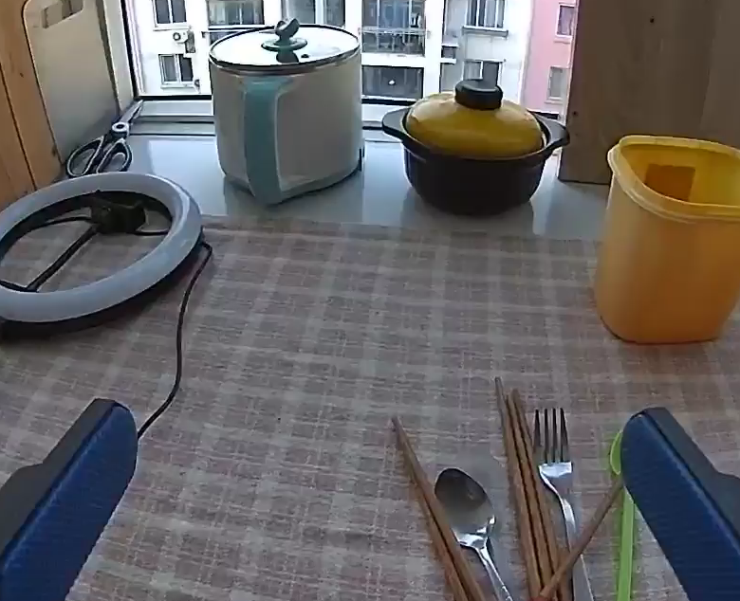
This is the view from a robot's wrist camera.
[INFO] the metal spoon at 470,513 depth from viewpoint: 13.5 inches
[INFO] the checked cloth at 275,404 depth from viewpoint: 16.3 inches
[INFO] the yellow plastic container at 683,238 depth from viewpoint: 14.6 inches
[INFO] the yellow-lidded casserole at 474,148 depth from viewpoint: 21.8 inches
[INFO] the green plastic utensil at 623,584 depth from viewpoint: 11.7 inches
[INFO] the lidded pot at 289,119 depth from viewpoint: 21.8 inches
